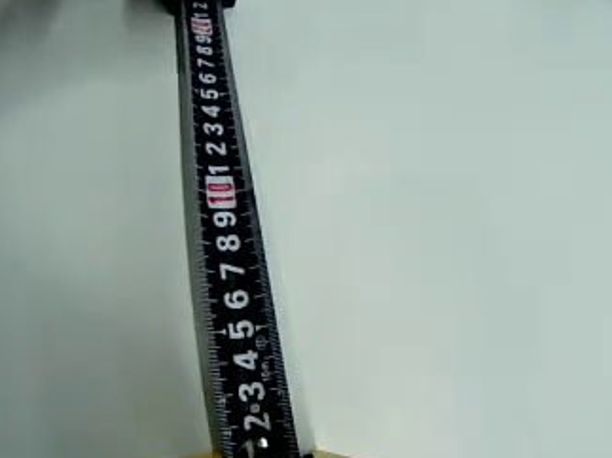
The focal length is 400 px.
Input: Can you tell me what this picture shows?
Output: A black measuring tape with white numbers and red-marked tens is stretched out across a plain pale surface.
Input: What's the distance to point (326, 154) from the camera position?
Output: 163 millimeters
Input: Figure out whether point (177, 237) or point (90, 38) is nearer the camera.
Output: Point (177, 237)
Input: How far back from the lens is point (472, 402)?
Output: 131 millimeters
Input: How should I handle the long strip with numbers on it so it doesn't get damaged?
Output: Hold it gently by its edges and avoid bending or creasing it.
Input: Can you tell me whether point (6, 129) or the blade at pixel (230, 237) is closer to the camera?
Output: The blade at pixel (230, 237)
